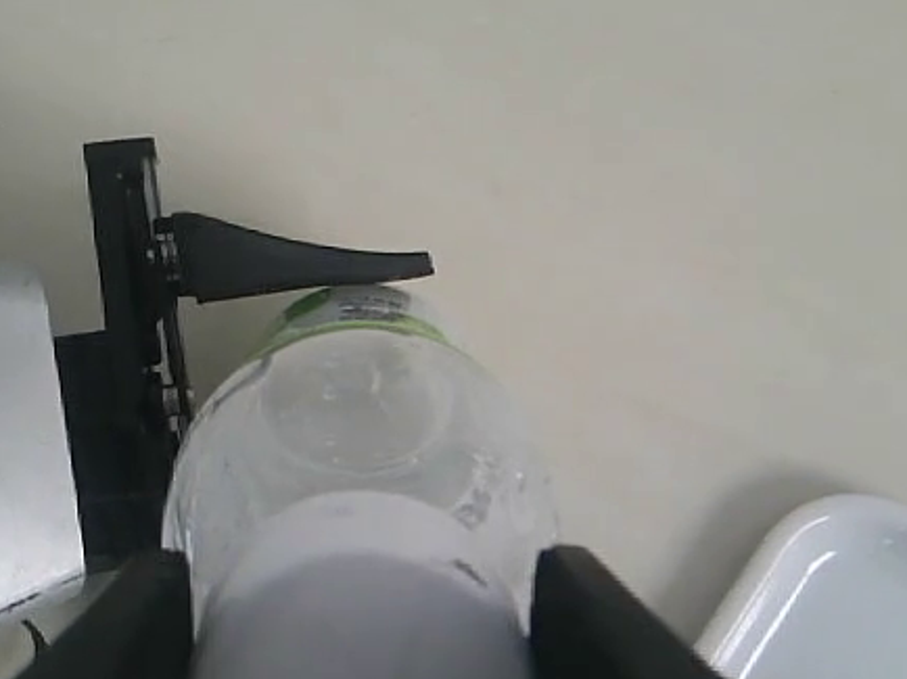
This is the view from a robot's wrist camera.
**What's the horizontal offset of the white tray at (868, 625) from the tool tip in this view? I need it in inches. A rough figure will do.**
6 inches to the right or so.

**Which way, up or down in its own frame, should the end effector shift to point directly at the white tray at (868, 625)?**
Go down.

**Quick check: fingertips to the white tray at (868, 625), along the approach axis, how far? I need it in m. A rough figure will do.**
0.15 meters ahead.

